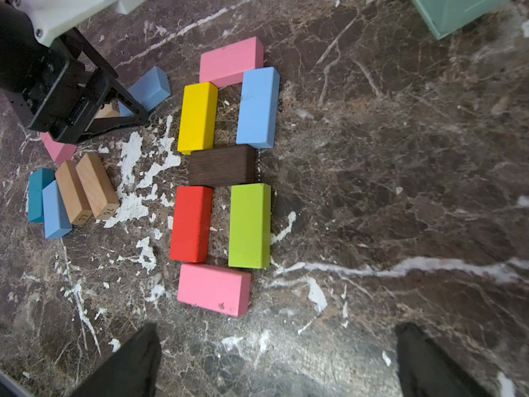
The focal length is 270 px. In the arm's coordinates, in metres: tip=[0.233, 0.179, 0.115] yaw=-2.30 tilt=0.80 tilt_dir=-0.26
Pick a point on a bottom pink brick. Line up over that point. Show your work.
Bottom pink brick: at (213, 287)
Where the gripper would land: (341, 298)
Offset right in the image: about -0.096 m
Offset up in the image: about 0.003 m
Image right, in the arm's axes = (cos(yaw), sin(yaw)) = (cos(-2.30), sin(-2.30)) = (-0.666, -0.746)
Image up, in the arm's axes = (-sin(yaw), cos(yaw)) = (0.746, -0.666)
Move = offset right * image right + offset up * image up = -0.096 * (-0.666, -0.746) + 0.003 * (0.746, -0.666) = (0.066, 0.070) m
Target = tip + move = (0.233, 0.179) + (0.066, 0.070) = (0.299, 0.249) m
Length of the move = sqrt(0.066^2 + 0.070^2) = 0.096 m
Lined up already (within 0.02 m)? 0.096 >= 0.02, so no
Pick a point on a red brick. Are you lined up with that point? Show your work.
Red brick: at (191, 223)
Where the gripper would land: (341, 298)
Offset right in the image: about -0.122 m
Offset up in the image: about 0.051 m
Image right, in the arm's axes = (cos(yaw), sin(yaw)) = (cos(-2.30), sin(-2.30)) = (-0.666, -0.746)
Image up, in the arm's axes = (-sin(yaw), cos(yaw)) = (0.746, -0.666)
Move = offset right * image right + offset up * image up = -0.122 * (-0.666, -0.746) + 0.051 * (0.746, -0.666) = (0.119, 0.057) m
Target = tip + move = (0.233, 0.179) + (0.119, 0.057) = (0.352, 0.236) m
Length of the move = sqrt(0.119^2 + 0.057^2) = 0.132 m
Lined up (within 0.02 m)? 0.132 >= 0.02, so no
